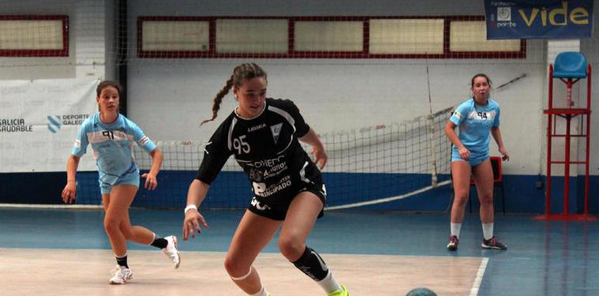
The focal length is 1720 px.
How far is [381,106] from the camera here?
29263mm

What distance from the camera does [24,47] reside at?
30367mm

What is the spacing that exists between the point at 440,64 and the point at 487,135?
965cm

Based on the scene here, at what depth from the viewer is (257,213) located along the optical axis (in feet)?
36.1

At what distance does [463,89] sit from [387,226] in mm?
4821

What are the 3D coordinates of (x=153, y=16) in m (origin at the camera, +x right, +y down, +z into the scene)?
(-2.55, -2.29, 29.98)

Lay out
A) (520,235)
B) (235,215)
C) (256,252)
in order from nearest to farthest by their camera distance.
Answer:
1. (256,252)
2. (520,235)
3. (235,215)

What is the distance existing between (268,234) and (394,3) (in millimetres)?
18173

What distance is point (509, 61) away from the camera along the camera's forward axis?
28516 millimetres

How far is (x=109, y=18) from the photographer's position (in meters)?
29.6

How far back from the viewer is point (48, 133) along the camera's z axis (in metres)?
29.3

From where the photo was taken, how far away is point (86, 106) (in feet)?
95.3

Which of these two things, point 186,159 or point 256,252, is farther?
point 186,159

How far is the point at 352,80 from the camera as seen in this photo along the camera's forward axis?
29323mm

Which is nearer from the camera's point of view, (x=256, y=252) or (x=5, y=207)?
(x=256, y=252)

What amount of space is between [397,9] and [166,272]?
1357cm

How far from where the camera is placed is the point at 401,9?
2884 centimetres

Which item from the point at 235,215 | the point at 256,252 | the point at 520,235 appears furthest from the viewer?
the point at 235,215

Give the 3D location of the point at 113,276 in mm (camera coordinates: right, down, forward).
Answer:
(-1629, 1125, 15019)

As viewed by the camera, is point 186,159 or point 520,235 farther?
point 186,159

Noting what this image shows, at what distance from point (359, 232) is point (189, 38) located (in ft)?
25.3

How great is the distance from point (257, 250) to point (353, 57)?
1844cm

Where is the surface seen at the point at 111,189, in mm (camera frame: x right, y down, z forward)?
(-1681, 367, 15371)
